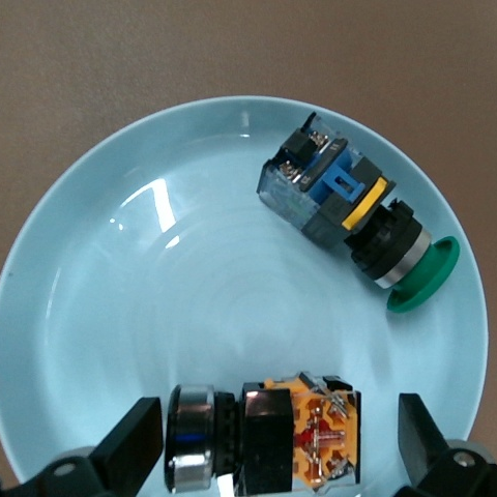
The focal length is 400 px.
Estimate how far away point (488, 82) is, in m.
0.206
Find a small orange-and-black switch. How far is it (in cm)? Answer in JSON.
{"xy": [268, 438], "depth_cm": 13.6}
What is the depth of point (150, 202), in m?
0.165
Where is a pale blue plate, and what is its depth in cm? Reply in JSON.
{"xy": [98, 300], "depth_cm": 15.7}
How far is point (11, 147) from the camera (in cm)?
16.4
